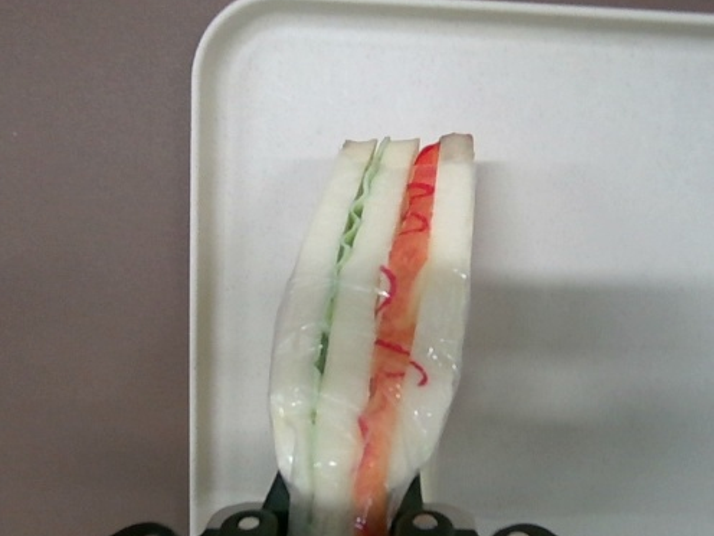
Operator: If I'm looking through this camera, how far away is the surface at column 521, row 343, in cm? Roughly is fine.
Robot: Around 23 centimeters
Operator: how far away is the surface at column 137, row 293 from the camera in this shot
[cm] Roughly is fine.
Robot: Around 25 centimeters
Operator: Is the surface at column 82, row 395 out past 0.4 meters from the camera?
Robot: No
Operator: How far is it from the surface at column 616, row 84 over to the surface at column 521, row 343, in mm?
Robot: Around 107 millimeters
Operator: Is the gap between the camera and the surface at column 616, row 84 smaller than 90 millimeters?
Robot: No
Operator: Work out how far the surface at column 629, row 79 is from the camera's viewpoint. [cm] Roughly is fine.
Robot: Around 21 centimeters
